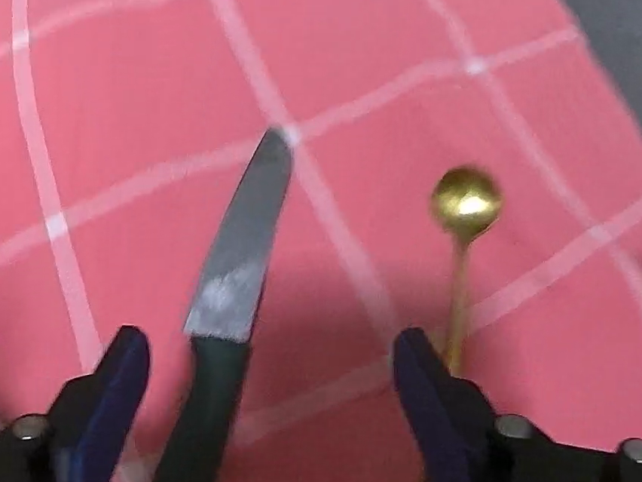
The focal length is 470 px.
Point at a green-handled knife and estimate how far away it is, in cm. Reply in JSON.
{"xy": [222, 316], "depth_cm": 16.7}
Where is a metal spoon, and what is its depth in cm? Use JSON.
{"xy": [465, 204], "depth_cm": 17.1}
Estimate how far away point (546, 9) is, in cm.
22.6
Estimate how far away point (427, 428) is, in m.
0.087
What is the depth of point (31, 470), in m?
0.063
